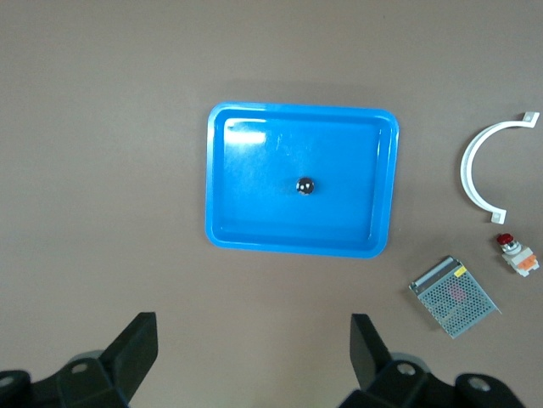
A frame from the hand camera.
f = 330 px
Measured across, the blue tray comes to 336 mm.
The scene depth at the blue tray is 637 mm.
As far as I can tell, the capacitor is 571 mm from the camera.
